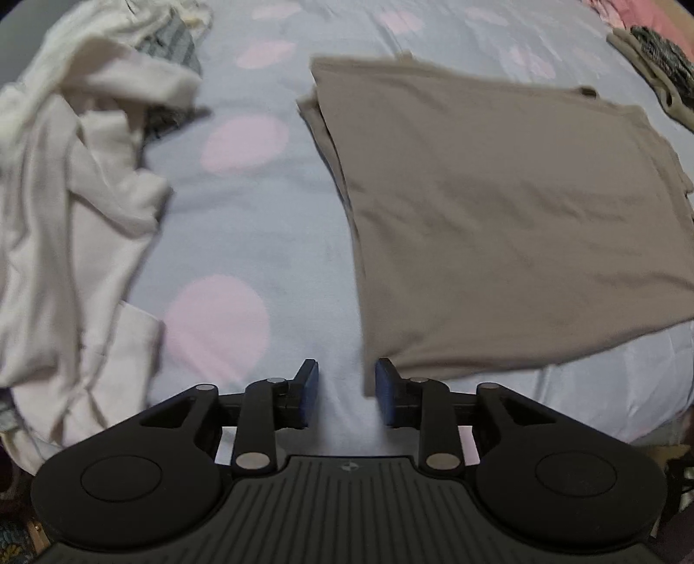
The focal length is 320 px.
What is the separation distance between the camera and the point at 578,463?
4.9 centimetres

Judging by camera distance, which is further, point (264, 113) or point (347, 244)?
point (264, 113)

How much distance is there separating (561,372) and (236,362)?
200mm

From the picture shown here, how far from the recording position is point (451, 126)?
0.224 m

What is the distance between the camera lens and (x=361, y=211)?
0.652ft

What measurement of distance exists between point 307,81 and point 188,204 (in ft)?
0.518

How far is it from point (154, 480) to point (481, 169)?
0.247 m

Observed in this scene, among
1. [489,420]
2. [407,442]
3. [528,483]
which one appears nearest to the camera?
[528,483]

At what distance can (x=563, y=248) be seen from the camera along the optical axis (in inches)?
7.51

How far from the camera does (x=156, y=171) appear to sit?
0.223m

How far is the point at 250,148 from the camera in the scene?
22.6 centimetres

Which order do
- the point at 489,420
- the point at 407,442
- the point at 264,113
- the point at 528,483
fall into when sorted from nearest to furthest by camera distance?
the point at 528,483
the point at 489,420
the point at 407,442
the point at 264,113

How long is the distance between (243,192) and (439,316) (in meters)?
0.155

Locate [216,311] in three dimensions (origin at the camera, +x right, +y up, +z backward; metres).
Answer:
(-0.082, -0.013, -0.188)

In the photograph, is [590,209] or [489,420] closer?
[489,420]

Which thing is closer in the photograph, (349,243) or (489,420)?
(489,420)

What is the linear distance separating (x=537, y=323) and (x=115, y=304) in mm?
280

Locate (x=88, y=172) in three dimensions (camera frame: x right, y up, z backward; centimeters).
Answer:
(-18.1, 8.2, -15.8)

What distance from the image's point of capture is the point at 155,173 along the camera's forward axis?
8.76 inches

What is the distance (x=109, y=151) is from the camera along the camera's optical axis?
0.174 metres

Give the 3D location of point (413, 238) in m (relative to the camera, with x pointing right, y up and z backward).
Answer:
(0.039, 0.032, -0.195)

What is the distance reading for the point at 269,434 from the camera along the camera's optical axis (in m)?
0.072

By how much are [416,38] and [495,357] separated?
13.78 inches
